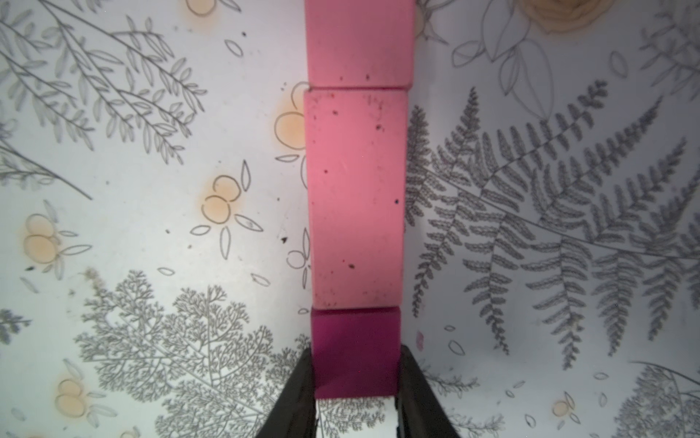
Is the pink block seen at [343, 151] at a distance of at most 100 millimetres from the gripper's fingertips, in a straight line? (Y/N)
Y.
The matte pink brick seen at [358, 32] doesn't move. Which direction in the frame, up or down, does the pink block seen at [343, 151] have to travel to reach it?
up
